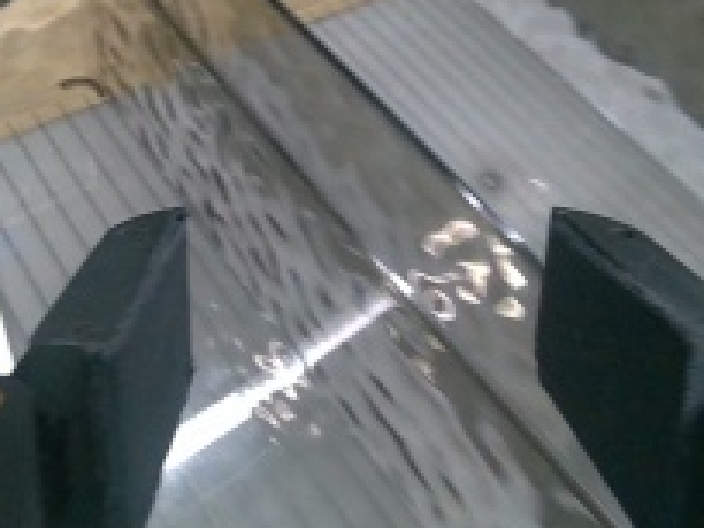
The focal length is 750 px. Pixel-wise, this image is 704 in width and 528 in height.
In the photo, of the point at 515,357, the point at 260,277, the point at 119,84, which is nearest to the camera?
the point at 515,357

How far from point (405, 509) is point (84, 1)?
19.9 centimetres

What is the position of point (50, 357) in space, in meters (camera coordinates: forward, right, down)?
(0.069, -0.028, 0.009)

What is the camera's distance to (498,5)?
353mm

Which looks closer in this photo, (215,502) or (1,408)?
(1,408)

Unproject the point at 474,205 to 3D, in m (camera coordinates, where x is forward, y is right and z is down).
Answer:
(0.191, 0.030, -0.015)

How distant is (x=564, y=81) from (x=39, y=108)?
0.23m

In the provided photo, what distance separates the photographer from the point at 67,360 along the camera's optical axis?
6.9 cm

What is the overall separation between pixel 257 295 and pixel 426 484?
8.1 cm

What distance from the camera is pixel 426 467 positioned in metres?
0.20

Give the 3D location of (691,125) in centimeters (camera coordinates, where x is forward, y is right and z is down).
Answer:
(30.7, 13.6, -5.6)

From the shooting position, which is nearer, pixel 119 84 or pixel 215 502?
pixel 215 502

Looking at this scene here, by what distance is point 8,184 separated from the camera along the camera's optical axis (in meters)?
0.25

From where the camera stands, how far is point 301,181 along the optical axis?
187mm

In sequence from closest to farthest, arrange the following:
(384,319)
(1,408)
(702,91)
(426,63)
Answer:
(1,408), (384,319), (702,91), (426,63)

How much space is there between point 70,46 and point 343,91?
0.12 meters

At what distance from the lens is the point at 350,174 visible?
23.3 cm

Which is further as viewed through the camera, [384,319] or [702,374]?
[384,319]

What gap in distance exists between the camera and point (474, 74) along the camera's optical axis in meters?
0.33

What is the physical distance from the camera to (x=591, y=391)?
0.304 ft

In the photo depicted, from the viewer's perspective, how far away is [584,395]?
9.5 cm

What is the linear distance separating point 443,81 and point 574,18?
0.06m

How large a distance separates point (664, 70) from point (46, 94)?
244 millimetres
